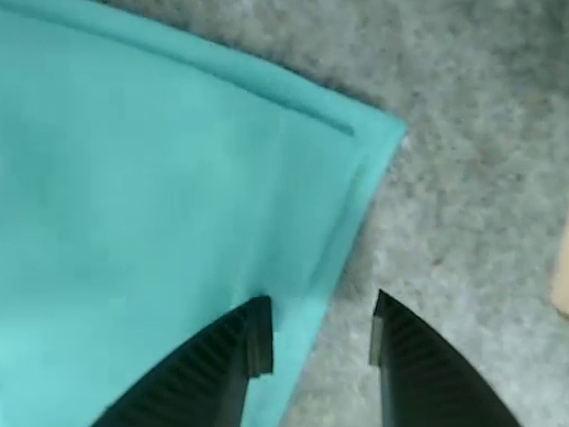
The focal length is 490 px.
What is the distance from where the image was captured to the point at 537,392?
145mm

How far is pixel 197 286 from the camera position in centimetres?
12.5

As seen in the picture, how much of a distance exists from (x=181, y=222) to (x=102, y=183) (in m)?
0.02

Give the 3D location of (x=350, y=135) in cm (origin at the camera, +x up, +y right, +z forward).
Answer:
(1.7, 1.5, 11.1)

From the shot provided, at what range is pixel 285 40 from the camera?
10.2 centimetres

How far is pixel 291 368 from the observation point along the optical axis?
0.14 metres

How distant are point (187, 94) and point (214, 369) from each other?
5.7cm

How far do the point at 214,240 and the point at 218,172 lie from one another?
0.059 ft

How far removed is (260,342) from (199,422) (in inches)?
1.25

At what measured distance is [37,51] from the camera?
0.10m

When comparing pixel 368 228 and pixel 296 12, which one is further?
pixel 368 228

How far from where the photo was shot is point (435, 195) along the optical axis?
0.387ft

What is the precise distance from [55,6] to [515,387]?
0.500 feet

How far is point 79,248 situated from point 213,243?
3.0cm

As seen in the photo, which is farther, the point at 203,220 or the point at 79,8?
the point at 203,220

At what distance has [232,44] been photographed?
102 millimetres

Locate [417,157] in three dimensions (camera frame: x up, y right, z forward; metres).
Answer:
(0.013, 0.031, 0.114)

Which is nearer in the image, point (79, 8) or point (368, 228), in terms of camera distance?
point (79, 8)

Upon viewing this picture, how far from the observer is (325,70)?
0.344ft

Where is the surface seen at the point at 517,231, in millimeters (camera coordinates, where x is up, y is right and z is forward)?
(-5, 58, 123)

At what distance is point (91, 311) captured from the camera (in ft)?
0.40
